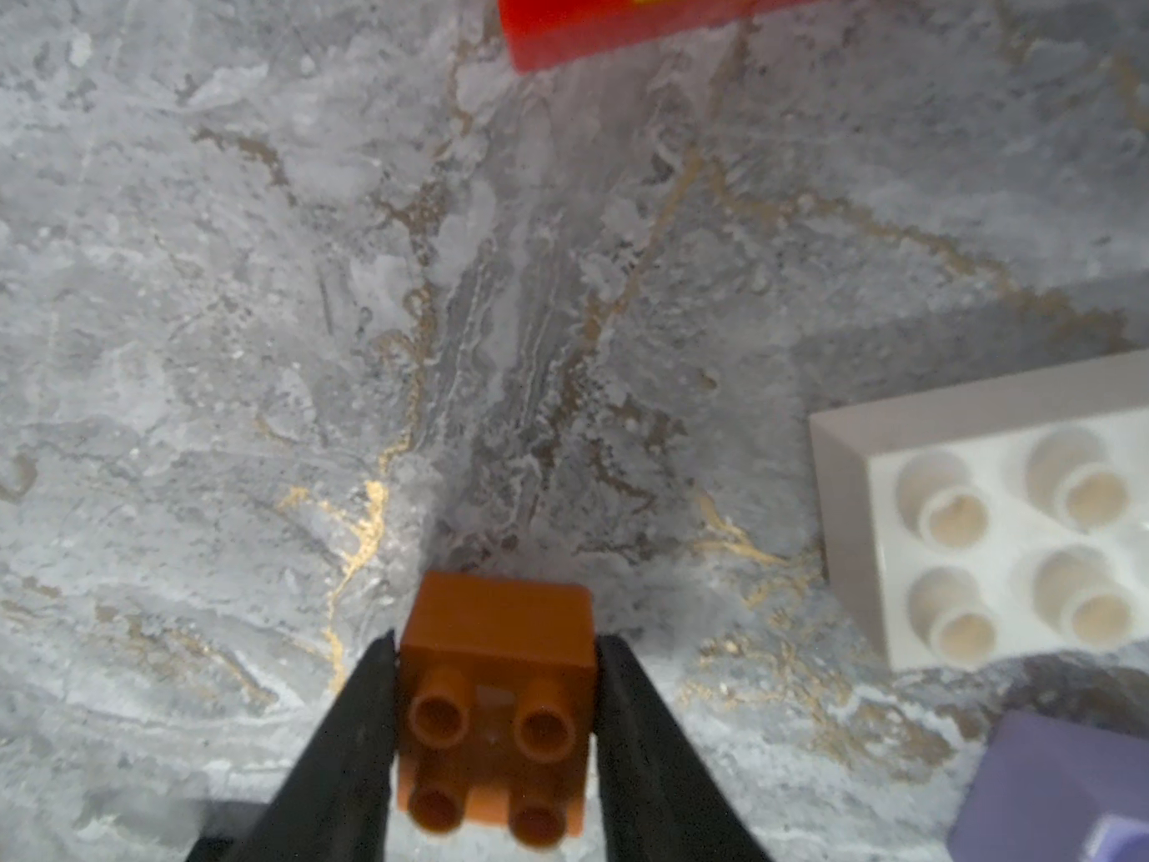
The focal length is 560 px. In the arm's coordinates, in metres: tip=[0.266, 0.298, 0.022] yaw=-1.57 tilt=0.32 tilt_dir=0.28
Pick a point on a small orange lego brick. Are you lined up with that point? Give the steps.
Small orange lego brick: pixel (494, 695)
Going straight down, the gripper lands at: (506, 672)
Error right in the image ≈ -0.001 m
Error up in the image ≈ 0.002 m
Image right, in the arm's axes = (cos(yaw), sin(yaw)) = (cos(-1.57), sin(-1.57)) = (0.001, -1.000)
Image up, in the arm's axes = (-sin(yaw), cos(yaw)) = (1.000, 0.001)
Move = error right × image right + error up × image up = -0.001 × (0.001, -1.000) + 0.002 × (1.000, 0.001) = (0.002, 0.001) m
New position = tip + move = (0.266, 0.298) + (0.002, 0.001) = (0.268, 0.299) m
Length of the move = √(0.002² + 0.001²) = 0.002 m
Lined up (within 0.02 m)? 0.002 < 0.02, so yes
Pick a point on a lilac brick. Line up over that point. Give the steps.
Lilac brick: pixel (1112, 798)
Going straight down, the gripper lands at: (506, 672)
Error right in the image ≈ 0.094 m
Error up in the image ≈ -0.011 m
Image right, in the arm's axes = (cos(yaw), sin(yaw)) = (cos(-1.57), sin(-1.57)) = (0.001, -1.000)
Image up, in the arm's axes = (-sin(yaw), cos(yaw)) = (1.000, 0.001)
Move = error right × image right + error up × image up = 0.094 × (0.001, -1.000) + (-0.011) × (1.000, 0.001) = (-0.011, -0.094) m
New position = tip + move = (0.266, 0.298) + (-0.011, -0.094) = (0.255, 0.204) m
Length of the move = √((-0.011)² + (-0.094)²) = 0.095 m
Lined up before the move (within 0.02 m)? 0.095 ≥ 0.02, so no
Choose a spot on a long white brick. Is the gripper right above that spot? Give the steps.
Long white brick: pixel (1079, 504)
Going straight down, the gripper lands at: (506, 672)
Error right in the image ≈ 0.076 m
Error up in the image ≈ 0.036 m
Image right, in the arm's axes = (cos(yaw), sin(yaw)) = (cos(-1.57), sin(-1.57)) = (0.001, -1.000)
Image up, in the arm's axes = (-sin(yaw), cos(yaw)) = (1.000, 0.001)
Move = error right × image right + error up × image up = 0.076 × (0.001, -1.000) + 0.036 × (1.000, 0.001) = (0.036, -0.076) m
New position = tip + move = (0.266, 0.298) + (0.036, -0.076) = (0.302, 0.222) m
Length of the move = √(0.036² + (-0.076)²) = 0.084 m
Lined up (within 0.02 m)? 0.084 ≥ 0.02, so no
